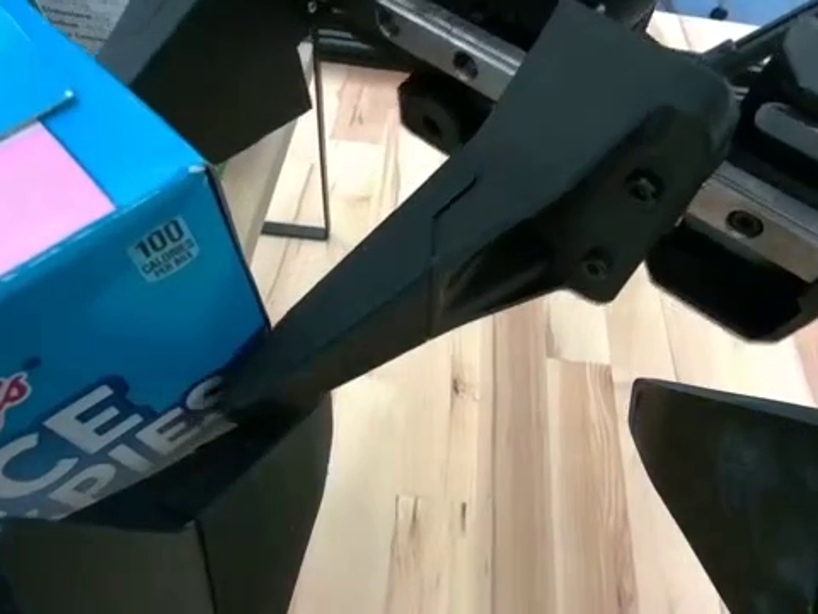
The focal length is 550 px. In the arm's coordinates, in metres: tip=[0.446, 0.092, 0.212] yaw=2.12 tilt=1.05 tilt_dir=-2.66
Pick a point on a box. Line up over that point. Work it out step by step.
Box: pixel (34, 196)
Where the gripper would land: (479, 408)
Gap right in the picture: about -0.055 m
Gap up in the picture: about -0.012 m (measured parallel to the ground, though from here the point appears above the landing spot)
Picture right, in the arm's axes = (cos(yaw), sin(yaw)) = (cos(2.12), sin(2.12)) = (-0.522, 0.853)
Picture up, in the arm's axes = (-sin(yaw), cos(yaw)) = (-0.853, -0.522)
Move = gap right * picture right + gap up * picture up = -0.055 * (-0.522, 0.853) + (-0.012) * (-0.853, -0.522) = (0.039, -0.041) m
Target = tip + move = (0.446, 0.092) + (0.039, -0.041) = (0.485, 0.051) m
Length of the move = sqrt(0.039^2 + (-0.041)^2) = 0.057 m
Already lined up (within 0.02 m)? 0.057 >= 0.02, so no
